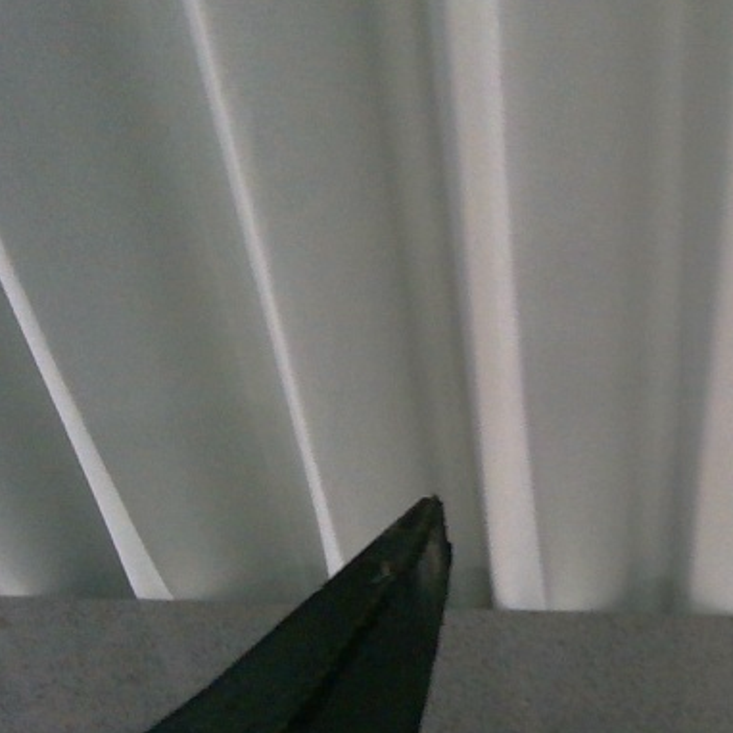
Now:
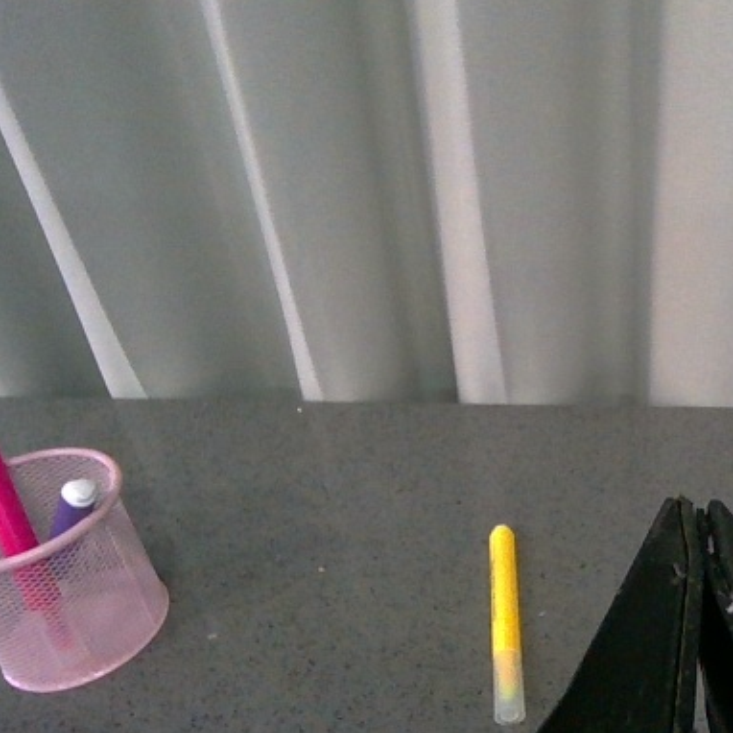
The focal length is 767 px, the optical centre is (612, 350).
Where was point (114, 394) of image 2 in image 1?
[139, 595]
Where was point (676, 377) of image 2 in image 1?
[720, 573]
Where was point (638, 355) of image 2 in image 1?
[678, 551]
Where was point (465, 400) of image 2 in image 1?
[502, 604]
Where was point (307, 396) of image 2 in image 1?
hidden
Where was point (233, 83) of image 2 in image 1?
[274, 324]
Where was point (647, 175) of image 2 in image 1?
[695, 394]
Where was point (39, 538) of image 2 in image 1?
out of view
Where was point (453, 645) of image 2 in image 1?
out of view
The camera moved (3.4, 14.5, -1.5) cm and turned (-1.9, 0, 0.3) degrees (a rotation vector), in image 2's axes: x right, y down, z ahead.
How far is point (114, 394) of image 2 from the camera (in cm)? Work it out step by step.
Match in image 1: (139, 595)
Lens distortion: small
Corrected for the turn = (139, 595) rotated by (1.9, 0, -0.3) degrees = (145, 570)
Parallax in y = 570 - 394 = 176 px
Pixels from centre = 570 - 350 = 220 px
Depth = (focal length * move down - pixels from centre * move ahead) / parallax = (767 * 14.5 - 220 * (-1.5)) / 176 = (11121.5 - (-330)) / 176 = 11451.5 / 176 = 65.1 cm
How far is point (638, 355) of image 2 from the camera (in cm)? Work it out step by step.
Match in image 1: (678, 551)
Lens distortion: small
Corrected for the turn = (678, 551) rotated by (1.9, 0, -0.3) degrees = (678, 524)
Parallax in y = 524 - 355 = 169 px
Pixels from centre = 524 - 350 = 174 px
Depth = (focal length * move down - pixels from centre * move ahead) / parallax = (767 * 14.5 - 174 * (-1.5)) / 169 = (11121.5 - (-261)) / 169 = 11382.5 / 169 = 67.4 cm
